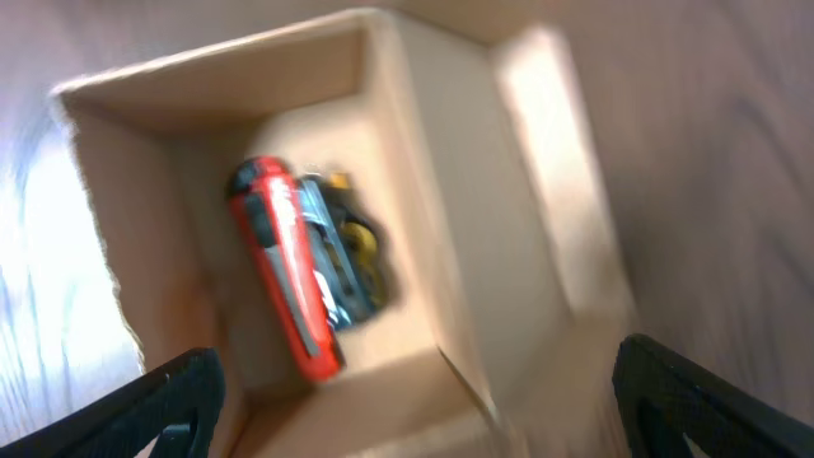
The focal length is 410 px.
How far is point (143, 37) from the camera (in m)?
0.256
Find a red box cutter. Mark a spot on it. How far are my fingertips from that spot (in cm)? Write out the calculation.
Where the fingertips would meet: at (402, 378), depth ≈ 9.5 cm
Red box cutter: at (261, 191), depth ≈ 25.0 cm
Ahead = object depth - fingertip depth = 25.0 - 9.5 = 15.5 cm
Right of the fingertips ≈ -8.6 cm
Down from the fingertips ≈ -5.6 cm
Total distance = √(ahead² + right² + down²) = √(15.5² + (-8.6)² + (-5.6)²) = 18.6 cm
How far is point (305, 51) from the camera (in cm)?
18.2
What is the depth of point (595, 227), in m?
0.296
